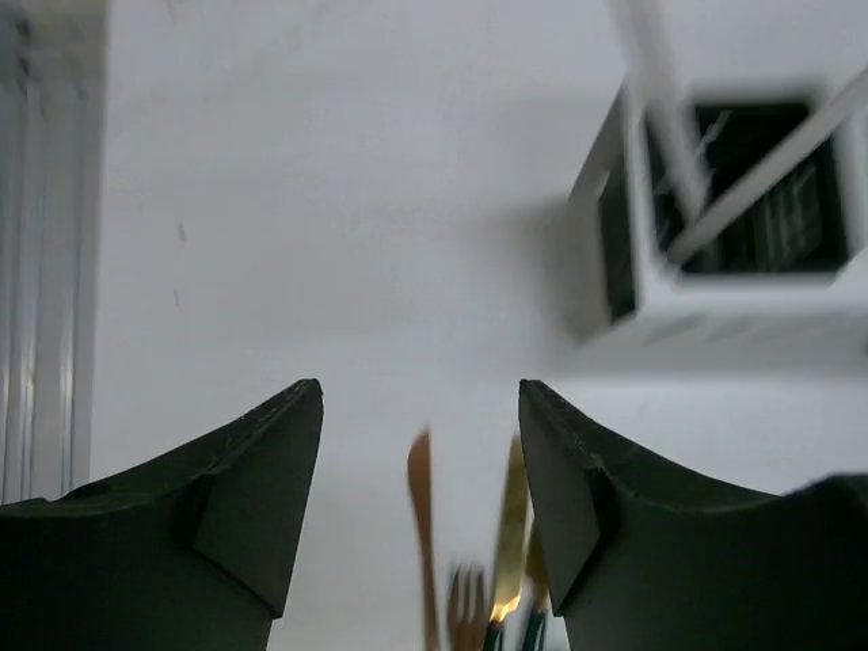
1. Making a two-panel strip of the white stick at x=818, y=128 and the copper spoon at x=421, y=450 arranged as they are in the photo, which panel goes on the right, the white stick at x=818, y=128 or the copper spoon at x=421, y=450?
the white stick
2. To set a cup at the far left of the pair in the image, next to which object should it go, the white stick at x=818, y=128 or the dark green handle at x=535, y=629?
the dark green handle
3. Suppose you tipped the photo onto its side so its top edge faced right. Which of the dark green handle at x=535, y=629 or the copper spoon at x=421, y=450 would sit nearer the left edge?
the dark green handle
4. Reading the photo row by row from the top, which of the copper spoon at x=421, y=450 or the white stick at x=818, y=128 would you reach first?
the white stick
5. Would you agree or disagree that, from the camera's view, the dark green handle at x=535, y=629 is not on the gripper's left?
agree
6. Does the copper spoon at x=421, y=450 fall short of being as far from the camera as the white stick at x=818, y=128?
no
